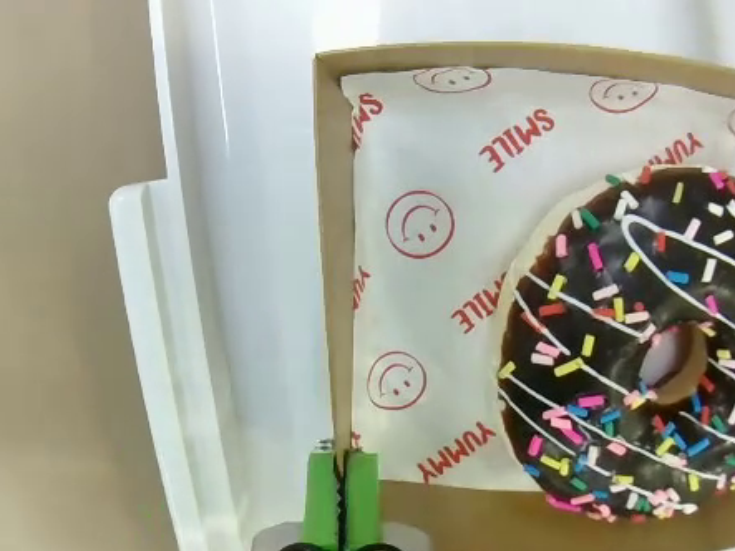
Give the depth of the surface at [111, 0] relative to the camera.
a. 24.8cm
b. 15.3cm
b.
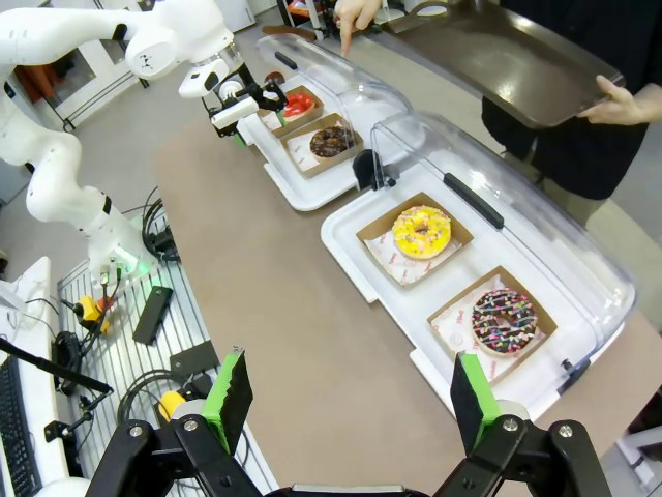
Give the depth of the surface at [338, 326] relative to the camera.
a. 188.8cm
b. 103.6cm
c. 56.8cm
c.
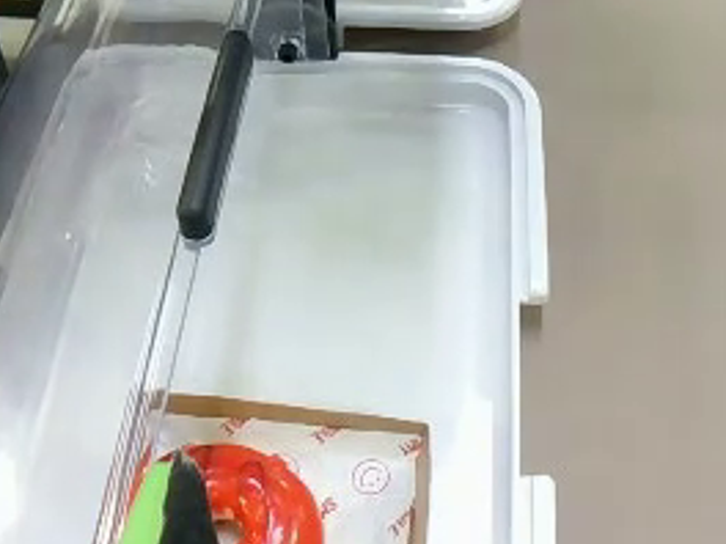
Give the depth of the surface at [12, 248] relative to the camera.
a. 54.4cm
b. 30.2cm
a.
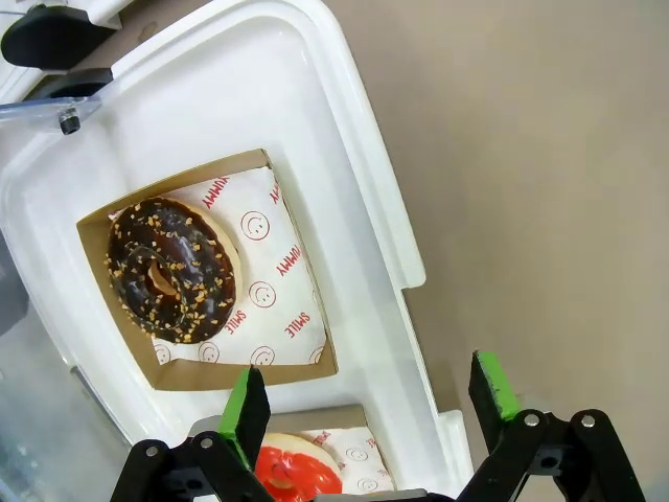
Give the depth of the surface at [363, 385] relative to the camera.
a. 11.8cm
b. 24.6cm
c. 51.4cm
b.
